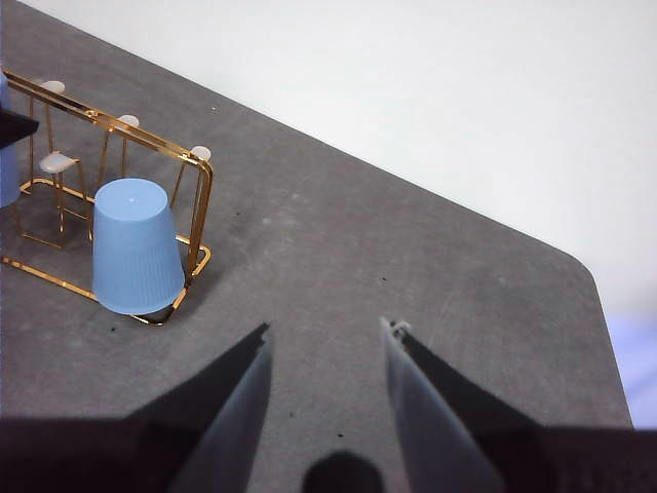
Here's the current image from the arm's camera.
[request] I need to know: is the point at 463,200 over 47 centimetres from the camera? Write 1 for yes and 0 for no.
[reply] 1
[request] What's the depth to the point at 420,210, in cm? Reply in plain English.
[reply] It's roughly 80.9 centimetres from the lens.
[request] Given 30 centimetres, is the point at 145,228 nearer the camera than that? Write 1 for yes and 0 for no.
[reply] 0
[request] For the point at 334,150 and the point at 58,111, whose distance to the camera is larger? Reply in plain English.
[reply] the point at 334,150
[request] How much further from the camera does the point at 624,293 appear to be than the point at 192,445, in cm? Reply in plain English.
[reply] Roughly 84.4 centimetres farther from the camera.
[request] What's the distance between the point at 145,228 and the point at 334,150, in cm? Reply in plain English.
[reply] Around 51.9 centimetres, point to point.
